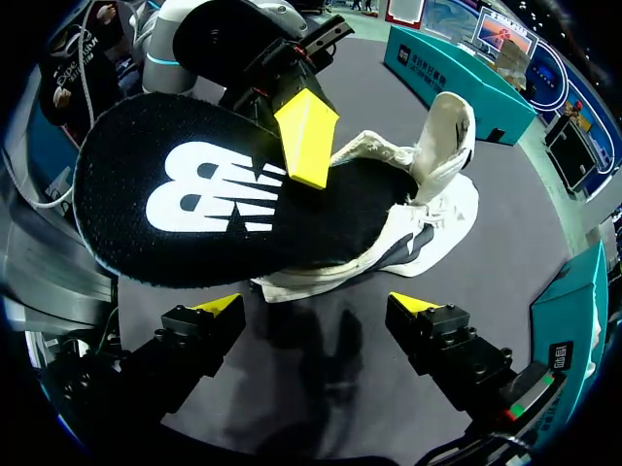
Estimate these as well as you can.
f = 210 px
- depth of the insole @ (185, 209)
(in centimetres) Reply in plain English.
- Roughly 4.4 cm.
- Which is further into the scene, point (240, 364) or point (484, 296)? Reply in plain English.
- Looks like point (484, 296).
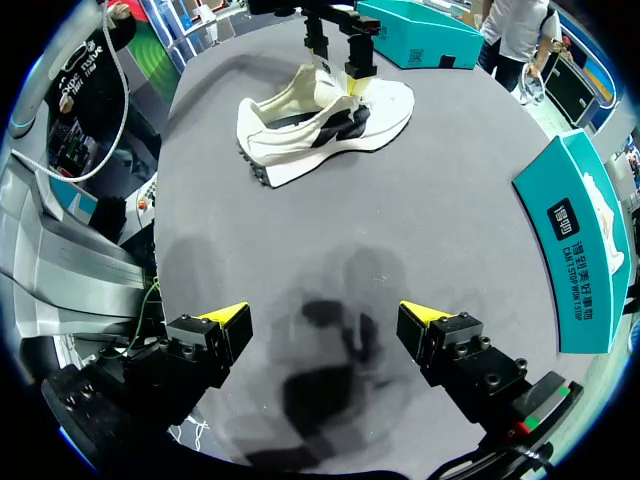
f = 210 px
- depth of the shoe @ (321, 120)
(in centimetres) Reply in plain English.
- Roughly 22.5 cm.
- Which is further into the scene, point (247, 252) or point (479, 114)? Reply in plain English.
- Looks like point (479, 114).
